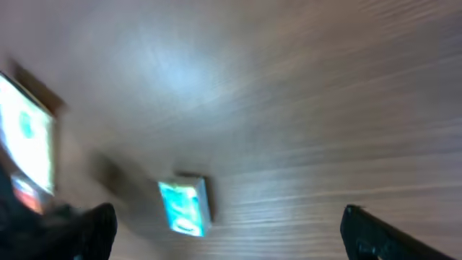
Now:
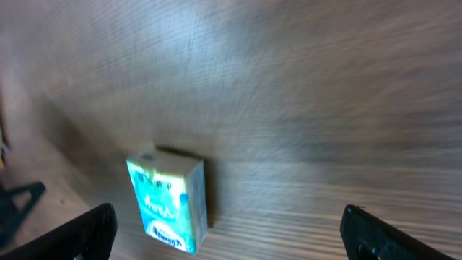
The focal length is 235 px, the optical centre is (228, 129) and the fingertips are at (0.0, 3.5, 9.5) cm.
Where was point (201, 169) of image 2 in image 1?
[203, 183]
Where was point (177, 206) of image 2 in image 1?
[192, 206]
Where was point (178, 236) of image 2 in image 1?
[194, 225]
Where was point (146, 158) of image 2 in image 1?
[170, 180]
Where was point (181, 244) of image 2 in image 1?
[195, 231]
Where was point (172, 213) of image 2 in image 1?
[189, 210]
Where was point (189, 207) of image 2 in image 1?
[199, 205]
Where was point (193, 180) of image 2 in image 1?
[199, 189]
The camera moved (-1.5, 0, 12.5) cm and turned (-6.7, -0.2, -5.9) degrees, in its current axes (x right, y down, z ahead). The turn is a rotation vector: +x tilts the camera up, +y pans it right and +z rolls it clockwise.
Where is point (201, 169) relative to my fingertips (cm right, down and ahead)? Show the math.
Match in image 1: (203, 183)
Lens distortion: small
With the camera's turn undone = (203, 183) rotated by (6.7, 0.2, 5.9) degrees = (200, 152)
Parallax in y = 152 - 169 = -17 px
Pixels from centre = 152 - 129 = 23 px
Depth = (focal length * move down - pixels from centre * move ahead) / parallax = (235 * 0 - 23 * 12.5) / (-17) = (0 - 287.5) / (-17) = -287.5 / (-17) = 16.9 cm
Right of the camera = (x - centre x) * depth / focal length = (201 - 228) * 16.9 / 235 = -1.9 cm
Down from the camera = (y - centre y) * depth / focal length = (169 - 129) * 16.9 / 235 = 2.9 cm
From the fingertips = (right, down, depth) - fingertips = (-1.9, 2.9, 16.9) - (0.0, 3.5, 9.5) = (-1.9, -0.6, 7.4) cm
Between the fingers? no
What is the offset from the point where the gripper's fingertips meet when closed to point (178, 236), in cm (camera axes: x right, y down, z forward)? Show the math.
Match in image 1: (194, 225)
Lens distortion: small
With the camera's turn undone = (194, 225) rotated by (6.7, 0.2, 5.9) degrees = (188, 191)
Parallax in y = 191 - 236 = -45 px
Pixels from centre = 191 - 129 = 62 px
Depth = (focal length * move down - pixels from centre * move ahead) / parallax = (235 * 0 - 62 * 12.5) / (-45) = (0 - 775) / (-45) = -775 / (-45) = 17.2 cm
Right of the camera = (x - centre x) * depth / focal length = (178 - 228) * 17.2 / 235 = -3.7 cm
Down from the camera = (y - centre y) * depth / focal length = (236 - 129) * 17.2 / 235 = 7.8 cm
From the fingertips = (right, down, depth) - fingertips = (-3.7, 7.8, 17.2) - (0.0, 3.5, 9.5) = (-3.7, 4.3, 7.7) cm
Between the fingers? no
